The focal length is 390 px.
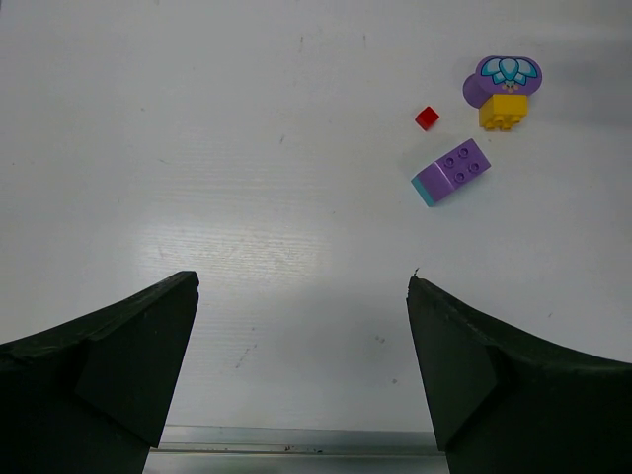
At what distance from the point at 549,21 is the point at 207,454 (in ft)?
1.782

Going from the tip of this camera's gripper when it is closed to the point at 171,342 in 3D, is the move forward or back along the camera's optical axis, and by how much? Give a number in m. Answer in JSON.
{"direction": "back", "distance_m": 0.024}

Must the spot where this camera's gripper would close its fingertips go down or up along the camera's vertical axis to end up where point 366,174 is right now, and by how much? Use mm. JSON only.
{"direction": "up", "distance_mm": 81}

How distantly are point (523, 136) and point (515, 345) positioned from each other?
1.205 feet

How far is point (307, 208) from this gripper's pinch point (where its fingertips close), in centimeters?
22.6

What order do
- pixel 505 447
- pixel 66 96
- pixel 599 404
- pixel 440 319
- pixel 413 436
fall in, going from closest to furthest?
pixel 599 404 < pixel 505 447 < pixel 440 319 < pixel 413 436 < pixel 66 96

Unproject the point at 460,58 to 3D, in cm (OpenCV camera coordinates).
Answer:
(14.7, -18.5, 39.0)

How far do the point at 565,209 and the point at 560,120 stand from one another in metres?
0.091

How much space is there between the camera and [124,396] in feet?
0.313

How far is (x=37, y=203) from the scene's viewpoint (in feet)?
1.198

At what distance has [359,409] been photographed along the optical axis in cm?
35.3

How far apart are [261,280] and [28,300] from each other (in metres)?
0.217

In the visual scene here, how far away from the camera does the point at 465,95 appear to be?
1.255 ft

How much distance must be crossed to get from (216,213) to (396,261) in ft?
0.578

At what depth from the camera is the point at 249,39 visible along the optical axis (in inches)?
15.25

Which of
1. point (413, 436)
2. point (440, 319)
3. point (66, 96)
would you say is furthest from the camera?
point (66, 96)

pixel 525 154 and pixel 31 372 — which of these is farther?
pixel 525 154

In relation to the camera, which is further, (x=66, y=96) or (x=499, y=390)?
(x=66, y=96)

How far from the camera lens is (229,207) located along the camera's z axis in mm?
369

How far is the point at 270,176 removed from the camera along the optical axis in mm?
373

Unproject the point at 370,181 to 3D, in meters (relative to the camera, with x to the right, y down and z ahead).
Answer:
(0.053, -0.057, 0.375)

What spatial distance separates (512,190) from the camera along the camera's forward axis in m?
0.378

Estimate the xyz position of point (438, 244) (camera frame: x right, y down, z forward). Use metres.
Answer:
(0.117, 0.004, 0.371)

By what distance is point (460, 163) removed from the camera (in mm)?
340

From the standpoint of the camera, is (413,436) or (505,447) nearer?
(505,447)

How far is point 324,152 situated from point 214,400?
25.3cm

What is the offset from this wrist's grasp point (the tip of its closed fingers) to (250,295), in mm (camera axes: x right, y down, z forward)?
(-55, 35, 212)
